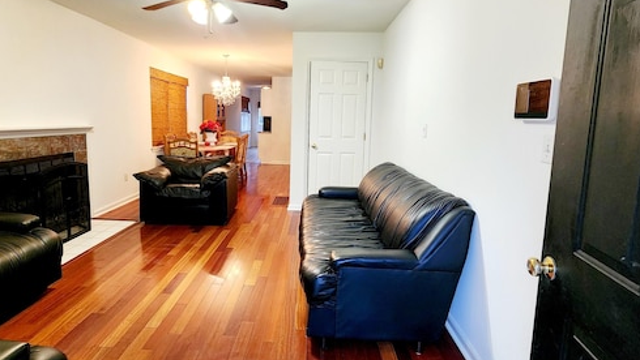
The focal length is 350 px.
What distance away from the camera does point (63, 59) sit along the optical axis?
11.8 feet

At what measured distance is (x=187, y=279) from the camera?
2822 millimetres

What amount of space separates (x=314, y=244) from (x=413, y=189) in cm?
79

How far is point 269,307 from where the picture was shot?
2505 millimetres

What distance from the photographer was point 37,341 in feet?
6.47

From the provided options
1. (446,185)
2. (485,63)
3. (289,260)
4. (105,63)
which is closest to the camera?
(485,63)

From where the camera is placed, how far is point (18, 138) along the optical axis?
3.08 meters

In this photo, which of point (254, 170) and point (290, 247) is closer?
point (290, 247)

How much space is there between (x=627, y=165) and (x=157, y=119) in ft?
20.4

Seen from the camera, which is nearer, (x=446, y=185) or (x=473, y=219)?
(x=473, y=219)

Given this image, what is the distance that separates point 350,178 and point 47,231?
3.55 metres

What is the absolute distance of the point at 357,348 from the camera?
2.12 metres

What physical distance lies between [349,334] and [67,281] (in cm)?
224

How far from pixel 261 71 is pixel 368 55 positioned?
419 centimetres

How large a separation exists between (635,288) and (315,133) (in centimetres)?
422

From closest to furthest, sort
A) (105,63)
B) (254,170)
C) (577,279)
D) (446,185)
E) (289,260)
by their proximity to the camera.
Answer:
(577,279), (446,185), (289,260), (105,63), (254,170)

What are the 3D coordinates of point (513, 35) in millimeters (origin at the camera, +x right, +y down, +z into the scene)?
(864, -653, 1622)

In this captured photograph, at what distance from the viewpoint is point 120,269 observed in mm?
2919

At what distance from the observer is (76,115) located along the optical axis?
3885mm

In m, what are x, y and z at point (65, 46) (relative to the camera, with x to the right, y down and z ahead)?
(-2.83, -1.49, 3.62)

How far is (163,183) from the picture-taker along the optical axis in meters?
4.09

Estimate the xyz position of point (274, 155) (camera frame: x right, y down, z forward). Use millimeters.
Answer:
(-1306, -700, 9824)
